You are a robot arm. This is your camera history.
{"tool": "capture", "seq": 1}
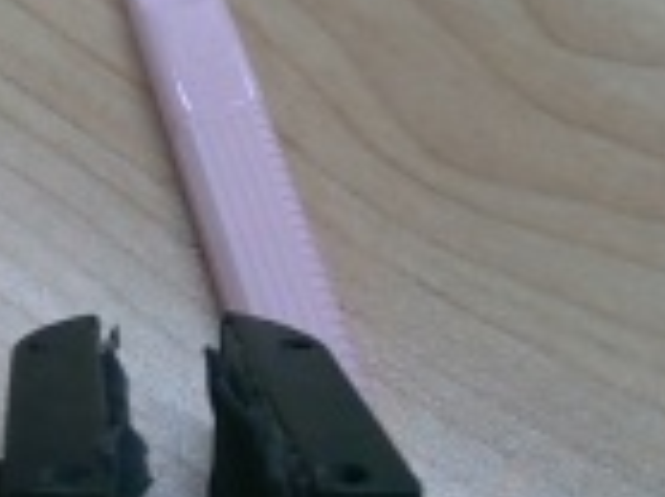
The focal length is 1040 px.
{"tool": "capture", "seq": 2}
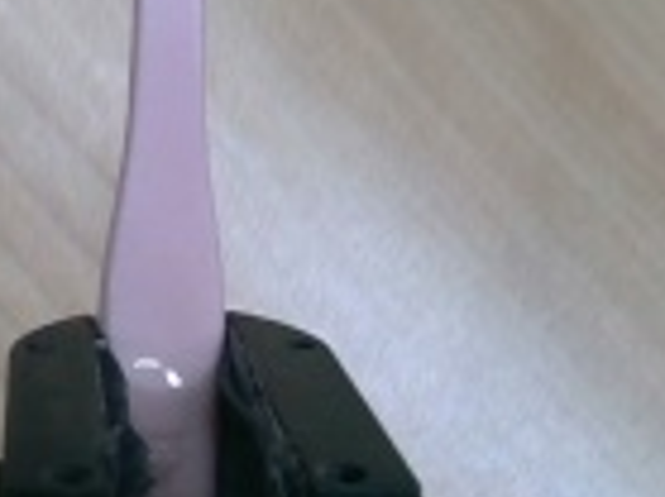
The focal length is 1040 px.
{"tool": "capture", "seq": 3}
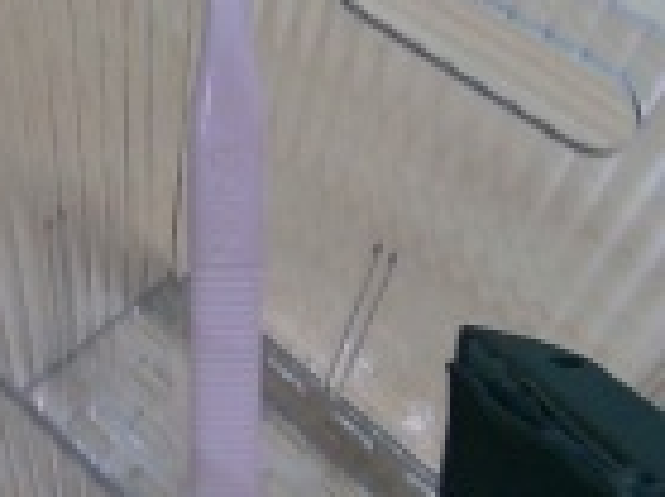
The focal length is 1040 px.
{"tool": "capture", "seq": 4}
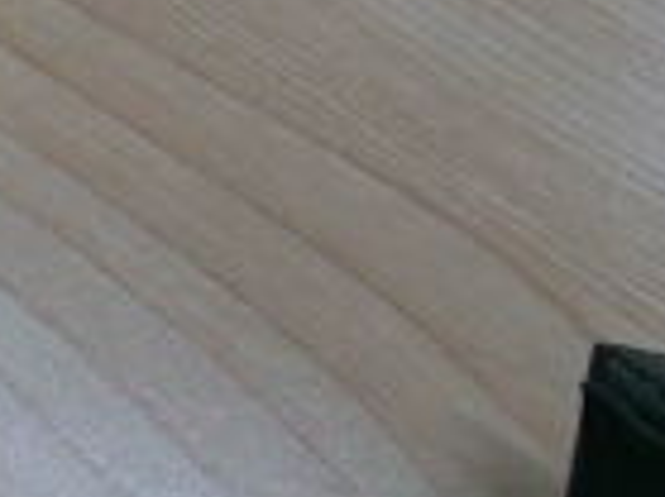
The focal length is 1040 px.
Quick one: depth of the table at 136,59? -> 13.5 cm
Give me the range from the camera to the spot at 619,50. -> 15.1 cm
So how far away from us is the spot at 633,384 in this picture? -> 8.9 cm
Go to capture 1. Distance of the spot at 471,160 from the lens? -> 14.3 cm
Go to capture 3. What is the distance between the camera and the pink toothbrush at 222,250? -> 17.5 cm
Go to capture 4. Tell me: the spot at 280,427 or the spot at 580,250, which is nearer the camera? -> The spot at 280,427
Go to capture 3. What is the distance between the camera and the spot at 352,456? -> 23.4 cm
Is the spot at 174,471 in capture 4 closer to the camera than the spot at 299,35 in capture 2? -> Yep
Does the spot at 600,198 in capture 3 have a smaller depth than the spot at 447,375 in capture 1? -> Nope
